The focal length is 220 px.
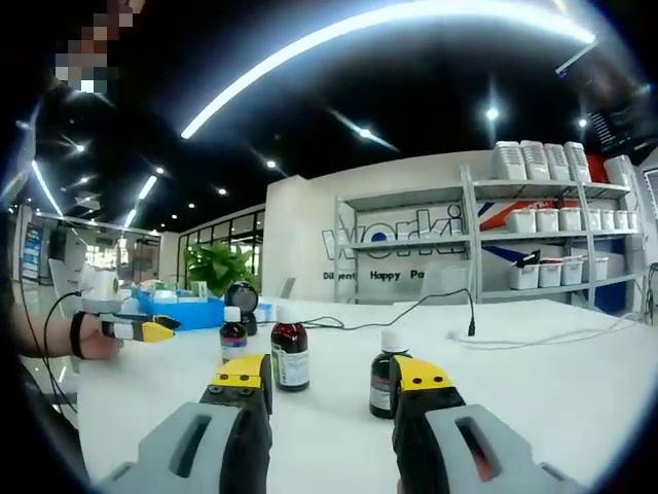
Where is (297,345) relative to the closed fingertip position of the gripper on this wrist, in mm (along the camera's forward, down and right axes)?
(120, 56, -60)

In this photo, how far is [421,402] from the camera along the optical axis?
0.061 meters

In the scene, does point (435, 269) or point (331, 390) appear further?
point (435, 269)

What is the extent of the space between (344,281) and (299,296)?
0.789 meters

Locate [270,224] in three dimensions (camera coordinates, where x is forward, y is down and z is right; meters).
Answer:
(3.547, -0.496, -1.131)

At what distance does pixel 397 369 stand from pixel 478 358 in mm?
320

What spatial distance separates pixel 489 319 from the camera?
536 mm

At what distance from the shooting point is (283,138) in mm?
2711

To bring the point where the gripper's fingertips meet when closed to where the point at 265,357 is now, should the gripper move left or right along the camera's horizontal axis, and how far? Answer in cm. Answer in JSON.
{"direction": "left", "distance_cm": 4.8}

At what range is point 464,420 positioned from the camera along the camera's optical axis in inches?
1.74

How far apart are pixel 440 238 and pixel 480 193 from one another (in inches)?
30.38

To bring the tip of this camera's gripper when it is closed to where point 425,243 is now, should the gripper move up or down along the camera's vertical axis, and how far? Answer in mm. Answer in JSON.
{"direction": "up", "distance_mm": 165}

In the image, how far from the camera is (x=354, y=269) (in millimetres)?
2928

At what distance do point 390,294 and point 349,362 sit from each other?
8.006 feet

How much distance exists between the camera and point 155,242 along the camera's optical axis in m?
5.195

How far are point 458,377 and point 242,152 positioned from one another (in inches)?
144.60

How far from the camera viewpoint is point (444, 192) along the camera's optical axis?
6.971ft

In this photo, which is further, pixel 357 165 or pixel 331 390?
pixel 357 165

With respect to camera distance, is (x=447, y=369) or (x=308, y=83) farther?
(x=308, y=83)

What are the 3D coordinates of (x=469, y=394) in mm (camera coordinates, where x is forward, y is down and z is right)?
(189, 172, 161)

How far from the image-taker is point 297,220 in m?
3.305

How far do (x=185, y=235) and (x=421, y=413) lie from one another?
7.966m

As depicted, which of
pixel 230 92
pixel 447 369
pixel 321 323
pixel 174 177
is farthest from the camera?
pixel 174 177

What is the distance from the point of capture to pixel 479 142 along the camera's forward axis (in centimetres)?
224.8

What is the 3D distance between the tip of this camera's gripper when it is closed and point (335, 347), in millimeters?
341

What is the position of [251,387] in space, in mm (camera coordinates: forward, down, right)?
(70, 53, -34)

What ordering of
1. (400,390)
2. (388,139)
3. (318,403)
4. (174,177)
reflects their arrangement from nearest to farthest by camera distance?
(400,390) → (318,403) → (388,139) → (174,177)
